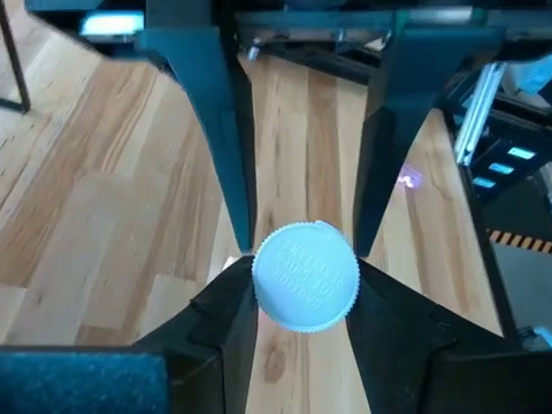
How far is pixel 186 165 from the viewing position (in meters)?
0.382

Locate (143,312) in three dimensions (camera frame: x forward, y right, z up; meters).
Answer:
(0.294, -0.106, -0.084)

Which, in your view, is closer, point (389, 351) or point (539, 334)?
point (389, 351)

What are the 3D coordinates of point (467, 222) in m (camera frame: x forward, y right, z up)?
(0.468, 0.241, -0.020)

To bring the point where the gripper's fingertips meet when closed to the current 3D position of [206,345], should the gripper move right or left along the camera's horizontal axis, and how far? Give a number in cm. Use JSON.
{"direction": "left", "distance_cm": 2.0}

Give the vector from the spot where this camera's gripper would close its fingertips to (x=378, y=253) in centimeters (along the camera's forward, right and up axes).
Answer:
(28.9, 10.1, -3.0)

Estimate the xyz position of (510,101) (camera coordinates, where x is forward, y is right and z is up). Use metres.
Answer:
(0.620, 0.390, 0.175)

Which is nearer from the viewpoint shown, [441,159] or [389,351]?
[389,351]

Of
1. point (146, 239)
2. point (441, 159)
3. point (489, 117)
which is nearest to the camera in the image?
point (146, 239)

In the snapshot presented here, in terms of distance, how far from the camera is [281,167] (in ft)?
1.378

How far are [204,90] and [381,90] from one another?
2.34 inches

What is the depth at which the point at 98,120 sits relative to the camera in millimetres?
377

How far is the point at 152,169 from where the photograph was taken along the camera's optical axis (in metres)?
0.366

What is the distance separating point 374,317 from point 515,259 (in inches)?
78.49

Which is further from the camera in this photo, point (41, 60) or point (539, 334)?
point (539, 334)

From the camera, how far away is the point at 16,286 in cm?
27.5

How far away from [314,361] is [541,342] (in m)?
1.609

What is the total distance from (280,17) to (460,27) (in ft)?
0.193

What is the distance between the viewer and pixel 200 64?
4.60 inches

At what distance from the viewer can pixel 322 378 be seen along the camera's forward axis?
1.019 feet

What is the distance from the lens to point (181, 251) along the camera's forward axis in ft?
1.086

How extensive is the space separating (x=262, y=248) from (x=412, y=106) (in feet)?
0.254

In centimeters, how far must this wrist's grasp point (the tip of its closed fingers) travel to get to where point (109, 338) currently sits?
22.9

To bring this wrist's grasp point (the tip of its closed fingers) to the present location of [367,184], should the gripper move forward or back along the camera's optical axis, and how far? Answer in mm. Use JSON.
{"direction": "forward", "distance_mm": 25}

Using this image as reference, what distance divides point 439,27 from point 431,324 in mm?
102

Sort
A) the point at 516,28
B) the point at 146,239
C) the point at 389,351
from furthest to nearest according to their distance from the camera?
the point at 146,239 → the point at 516,28 → the point at 389,351

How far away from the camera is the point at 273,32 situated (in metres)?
0.129
